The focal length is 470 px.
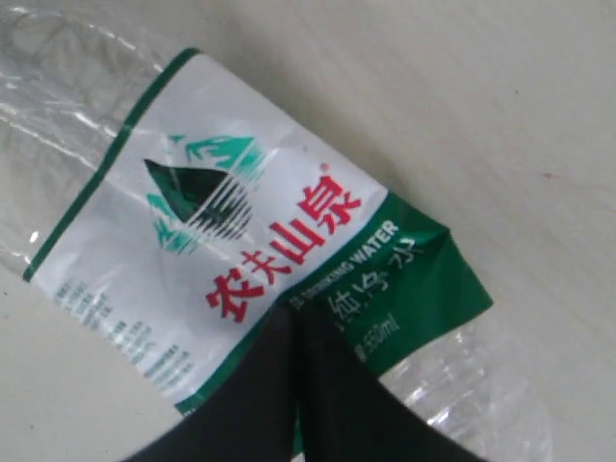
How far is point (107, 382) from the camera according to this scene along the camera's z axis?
0.147 metres

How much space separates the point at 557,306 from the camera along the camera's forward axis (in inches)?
3.93

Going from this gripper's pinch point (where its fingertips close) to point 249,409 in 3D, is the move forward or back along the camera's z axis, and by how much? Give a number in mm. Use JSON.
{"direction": "back", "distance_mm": 49}

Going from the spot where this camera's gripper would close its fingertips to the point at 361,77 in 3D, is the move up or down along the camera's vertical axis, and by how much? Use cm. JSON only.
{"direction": "up", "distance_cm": 5.8}

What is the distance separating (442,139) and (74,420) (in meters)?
0.145

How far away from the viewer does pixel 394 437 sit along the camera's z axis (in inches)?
2.52

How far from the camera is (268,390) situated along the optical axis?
7.7cm

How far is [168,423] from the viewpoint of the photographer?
0.148m

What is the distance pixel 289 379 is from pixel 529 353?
5.7 centimetres

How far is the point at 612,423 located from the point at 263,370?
0.080 metres

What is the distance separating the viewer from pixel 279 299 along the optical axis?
0.368 ft

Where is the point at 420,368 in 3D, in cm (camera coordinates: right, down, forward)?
(2.8, 3.8, 11.6)

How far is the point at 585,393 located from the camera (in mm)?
104

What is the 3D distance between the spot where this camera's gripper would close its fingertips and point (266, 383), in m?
0.041

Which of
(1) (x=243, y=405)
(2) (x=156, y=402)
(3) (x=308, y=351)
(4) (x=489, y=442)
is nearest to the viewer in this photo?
(1) (x=243, y=405)

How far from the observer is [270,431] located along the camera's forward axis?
0.213 feet

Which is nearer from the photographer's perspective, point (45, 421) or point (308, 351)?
point (308, 351)

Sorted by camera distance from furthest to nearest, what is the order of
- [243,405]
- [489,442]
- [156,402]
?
[156,402]
[489,442]
[243,405]

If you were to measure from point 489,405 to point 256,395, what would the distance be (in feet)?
0.217

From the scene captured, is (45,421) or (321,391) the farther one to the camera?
(45,421)

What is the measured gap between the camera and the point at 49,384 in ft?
0.501

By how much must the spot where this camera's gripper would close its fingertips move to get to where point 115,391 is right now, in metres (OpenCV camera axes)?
(-0.058, 0.024, 0.027)

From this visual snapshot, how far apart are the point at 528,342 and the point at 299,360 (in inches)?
1.98

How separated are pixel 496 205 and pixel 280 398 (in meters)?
0.057

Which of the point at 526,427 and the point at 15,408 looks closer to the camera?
the point at 526,427

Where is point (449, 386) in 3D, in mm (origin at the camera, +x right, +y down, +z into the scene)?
(34, 43, 115)

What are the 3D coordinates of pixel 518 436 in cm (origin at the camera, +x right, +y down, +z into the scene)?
(5.0, 5.4, 11.4)
